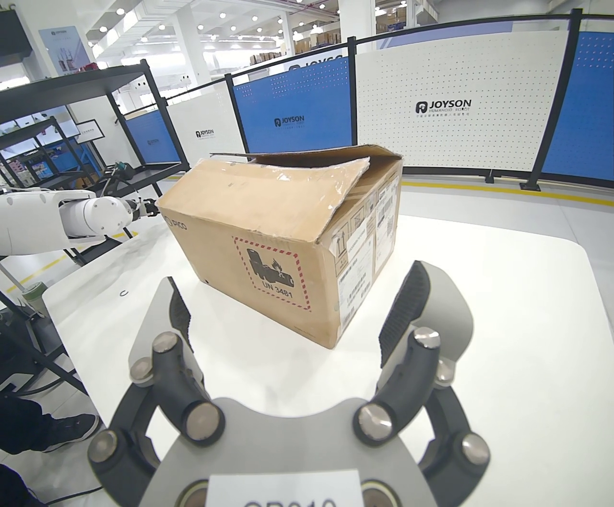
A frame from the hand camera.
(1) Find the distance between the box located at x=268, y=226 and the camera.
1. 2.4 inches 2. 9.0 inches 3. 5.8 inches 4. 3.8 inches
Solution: 2
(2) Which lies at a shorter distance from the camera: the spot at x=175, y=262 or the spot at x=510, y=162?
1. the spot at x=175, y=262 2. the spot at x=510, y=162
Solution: 1
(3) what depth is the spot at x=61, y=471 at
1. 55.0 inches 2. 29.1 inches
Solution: 2
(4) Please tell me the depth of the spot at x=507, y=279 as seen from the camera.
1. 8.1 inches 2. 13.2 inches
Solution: 2
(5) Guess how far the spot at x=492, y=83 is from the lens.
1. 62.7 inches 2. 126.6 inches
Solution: 1
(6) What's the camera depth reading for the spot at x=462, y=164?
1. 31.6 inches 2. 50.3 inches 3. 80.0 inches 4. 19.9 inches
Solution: 3
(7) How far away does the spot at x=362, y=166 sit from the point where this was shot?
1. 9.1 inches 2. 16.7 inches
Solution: 1
